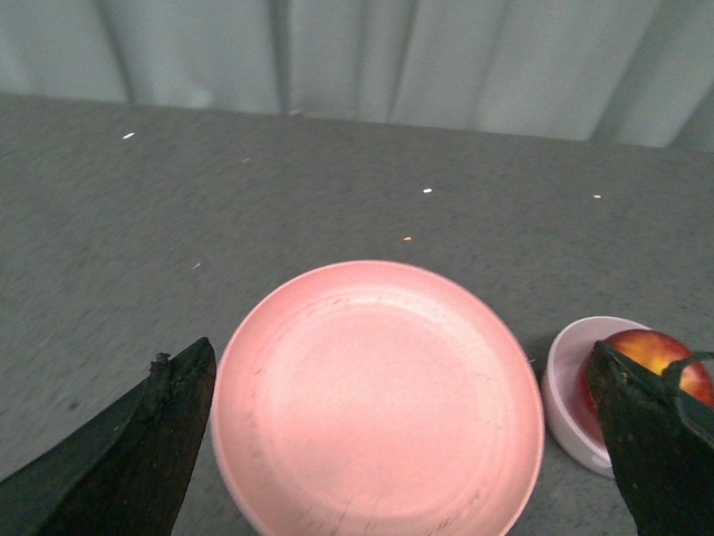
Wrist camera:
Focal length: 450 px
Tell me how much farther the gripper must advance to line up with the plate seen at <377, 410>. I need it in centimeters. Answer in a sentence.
The gripper's remaining advance to be level with the plate seen at <377, 410> is 15.0 cm.
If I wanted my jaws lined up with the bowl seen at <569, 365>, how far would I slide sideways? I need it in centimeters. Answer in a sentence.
Centering the tool tip on the bowl seen at <569, 365> calls for a sideways translation of 15.4 cm to the right.
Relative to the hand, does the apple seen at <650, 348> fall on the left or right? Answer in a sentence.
Relative to the end effector, the apple seen at <650, 348> falls on the right.
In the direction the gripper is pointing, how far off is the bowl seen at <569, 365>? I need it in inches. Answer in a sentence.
Counting only the direction the gripper points, the bowl seen at <569, 365> is ahead of the jaw tips by 7.2 in.
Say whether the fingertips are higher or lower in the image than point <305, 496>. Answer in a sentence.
The fingertips are higher in the image.
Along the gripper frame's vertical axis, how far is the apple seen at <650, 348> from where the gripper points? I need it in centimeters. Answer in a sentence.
The TCP, moving up or down in gripper coordinates to center on the apple seen at <650, 348>, needs to go 12.4 cm down.
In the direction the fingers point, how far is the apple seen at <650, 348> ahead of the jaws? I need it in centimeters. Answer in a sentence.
In the pointing direction, the distance still to close between the jaws and the apple seen at <650, 348> is 15.2 cm.
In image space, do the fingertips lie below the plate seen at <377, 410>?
No.
